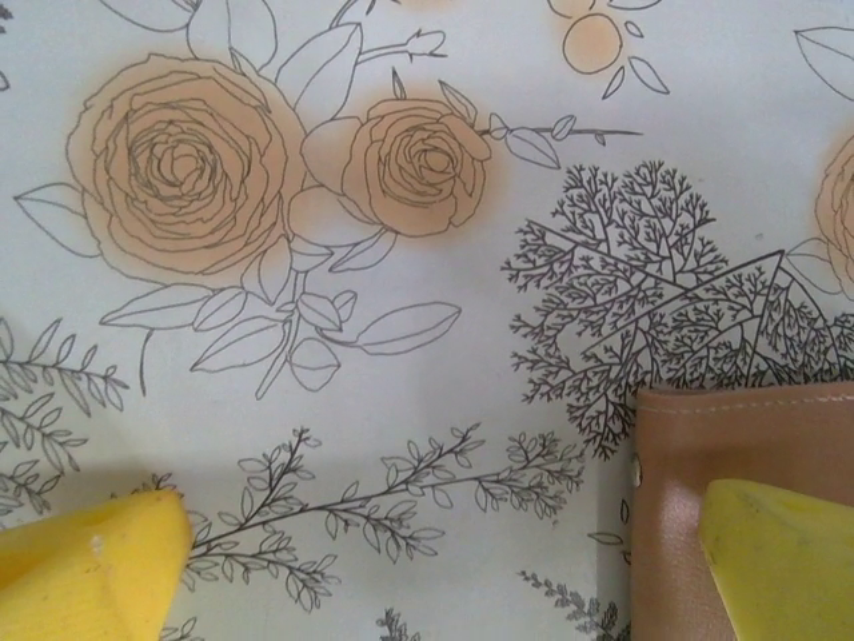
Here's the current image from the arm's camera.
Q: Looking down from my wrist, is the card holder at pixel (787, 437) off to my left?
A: no
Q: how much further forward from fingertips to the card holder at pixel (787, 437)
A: 1.3 cm
